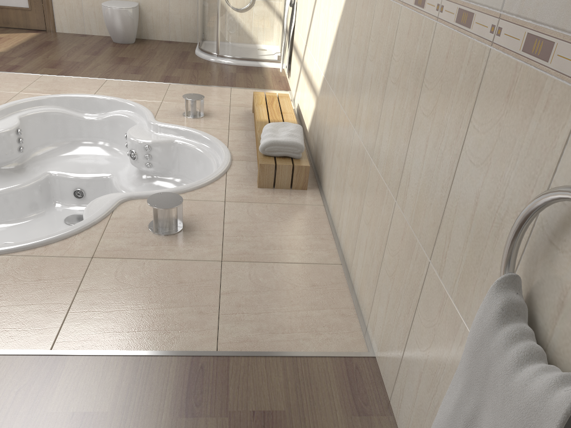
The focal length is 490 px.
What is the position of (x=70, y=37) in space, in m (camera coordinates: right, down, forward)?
(-2.28, -1.88, 5.25)

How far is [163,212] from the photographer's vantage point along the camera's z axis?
6.80ft

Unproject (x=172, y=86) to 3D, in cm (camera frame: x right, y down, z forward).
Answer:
(-92, -103, 401)

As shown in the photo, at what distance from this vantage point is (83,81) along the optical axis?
391 centimetres

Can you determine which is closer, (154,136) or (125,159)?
(154,136)

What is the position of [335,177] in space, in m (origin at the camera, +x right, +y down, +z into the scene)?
(0.23, -0.17, 2.30)

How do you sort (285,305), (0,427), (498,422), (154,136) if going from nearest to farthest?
(498,422), (0,427), (285,305), (154,136)

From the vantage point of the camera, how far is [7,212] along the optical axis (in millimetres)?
3172

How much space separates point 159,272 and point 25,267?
488mm

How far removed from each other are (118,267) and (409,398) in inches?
45.5

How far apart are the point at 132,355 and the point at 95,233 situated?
0.74 m

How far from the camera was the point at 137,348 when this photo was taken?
1537mm

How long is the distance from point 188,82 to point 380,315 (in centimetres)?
315

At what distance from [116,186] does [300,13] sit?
189 centimetres

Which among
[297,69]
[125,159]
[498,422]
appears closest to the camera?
[498,422]

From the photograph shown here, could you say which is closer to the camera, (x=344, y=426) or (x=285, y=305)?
(x=344, y=426)

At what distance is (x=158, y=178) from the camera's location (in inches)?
130

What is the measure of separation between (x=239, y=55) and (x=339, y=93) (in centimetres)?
280

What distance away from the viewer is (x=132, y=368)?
147cm

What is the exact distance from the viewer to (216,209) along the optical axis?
7.65ft

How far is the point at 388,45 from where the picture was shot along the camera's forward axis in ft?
5.21

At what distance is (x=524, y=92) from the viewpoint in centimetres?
83

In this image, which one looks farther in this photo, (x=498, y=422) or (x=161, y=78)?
(x=161, y=78)
